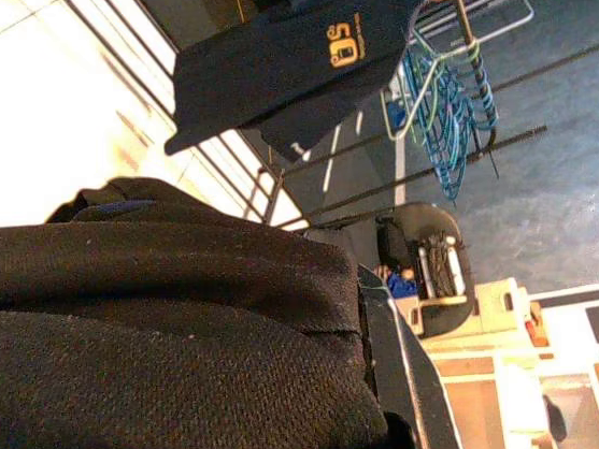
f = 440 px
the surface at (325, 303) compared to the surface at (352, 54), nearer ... the surface at (325, 303)
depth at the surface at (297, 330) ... 76 mm
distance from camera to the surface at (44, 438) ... 61 mm
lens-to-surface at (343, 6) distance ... 901 mm
